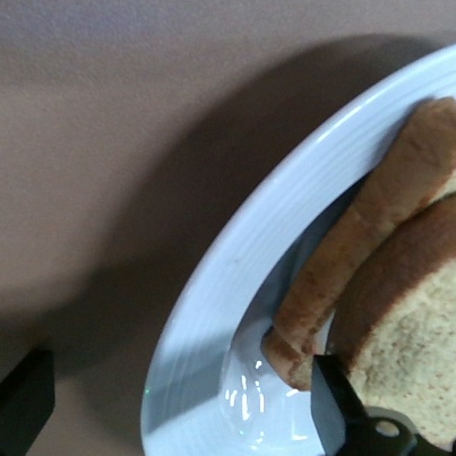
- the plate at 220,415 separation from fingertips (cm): 2.1
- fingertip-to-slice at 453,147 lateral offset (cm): right by 7.1
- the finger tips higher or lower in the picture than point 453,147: lower
